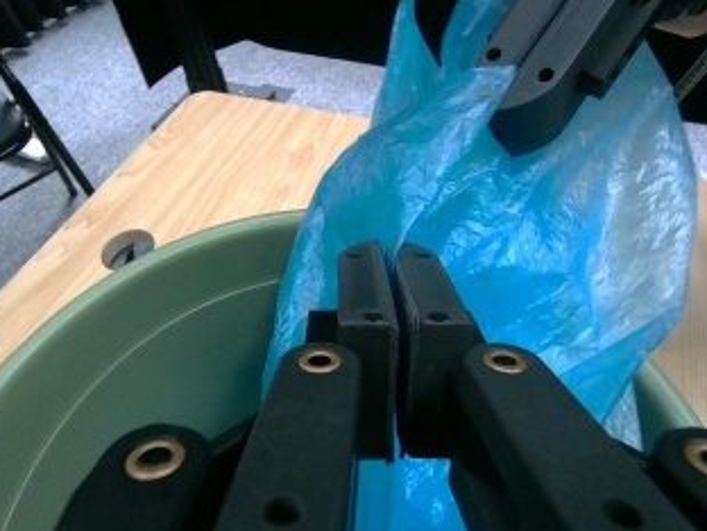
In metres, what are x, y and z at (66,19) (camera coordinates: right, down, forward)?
(-1.258, -1.080, 2.109)

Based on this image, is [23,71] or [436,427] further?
[23,71]

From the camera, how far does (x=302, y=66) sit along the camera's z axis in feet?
5.489

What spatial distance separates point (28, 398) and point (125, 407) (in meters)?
0.040

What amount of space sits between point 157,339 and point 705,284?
40.2 centimetres

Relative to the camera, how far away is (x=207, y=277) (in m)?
0.191

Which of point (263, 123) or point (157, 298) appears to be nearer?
point (157, 298)

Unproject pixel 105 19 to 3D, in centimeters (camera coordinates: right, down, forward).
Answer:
(-107.2, -106.3, 208.3)

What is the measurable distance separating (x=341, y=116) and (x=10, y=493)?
18.79 inches

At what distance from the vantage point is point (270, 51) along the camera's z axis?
69.12 inches

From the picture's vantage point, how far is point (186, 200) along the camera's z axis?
1.595 feet

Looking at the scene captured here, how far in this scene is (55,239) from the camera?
46.3 cm

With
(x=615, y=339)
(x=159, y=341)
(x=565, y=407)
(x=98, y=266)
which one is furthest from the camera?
(x=98, y=266)

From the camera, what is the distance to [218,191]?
0.491 meters

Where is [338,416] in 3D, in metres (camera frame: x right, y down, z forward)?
(-0.002, 0.018, 0.060)

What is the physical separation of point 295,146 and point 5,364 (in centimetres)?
40.9

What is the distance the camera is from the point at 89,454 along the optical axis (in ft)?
0.594

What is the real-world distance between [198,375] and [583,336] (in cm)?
15.3

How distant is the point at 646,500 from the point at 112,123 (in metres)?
1.831

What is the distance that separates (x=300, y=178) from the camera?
0.496m

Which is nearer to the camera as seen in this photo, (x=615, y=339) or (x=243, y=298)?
(x=615, y=339)

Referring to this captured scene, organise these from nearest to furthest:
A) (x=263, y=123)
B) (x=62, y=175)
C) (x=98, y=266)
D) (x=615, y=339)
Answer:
1. (x=615, y=339)
2. (x=98, y=266)
3. (x=263, y=123)
4. (x=62, y=175)

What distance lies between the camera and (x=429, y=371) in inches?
2.93
